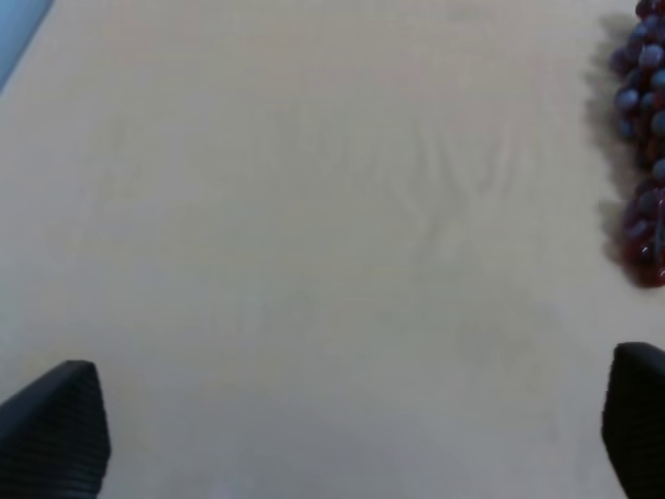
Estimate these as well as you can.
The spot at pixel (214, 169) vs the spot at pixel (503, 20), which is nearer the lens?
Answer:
The spot at pixel (214, 169) is closest.
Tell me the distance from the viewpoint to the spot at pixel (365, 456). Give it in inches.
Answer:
It's about 13.9 inches away.
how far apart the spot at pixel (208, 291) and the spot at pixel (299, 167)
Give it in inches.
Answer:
Just about 4.7 inches.
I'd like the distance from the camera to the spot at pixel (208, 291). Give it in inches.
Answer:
I'd say 15.8 inches.
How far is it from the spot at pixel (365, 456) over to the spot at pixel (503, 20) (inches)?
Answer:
16.1 inches or so.
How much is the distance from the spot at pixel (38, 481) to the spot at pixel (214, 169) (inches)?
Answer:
Around 14.6 inches, point to point.
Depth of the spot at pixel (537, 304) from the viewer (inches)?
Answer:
Approximately 16.4 inches.
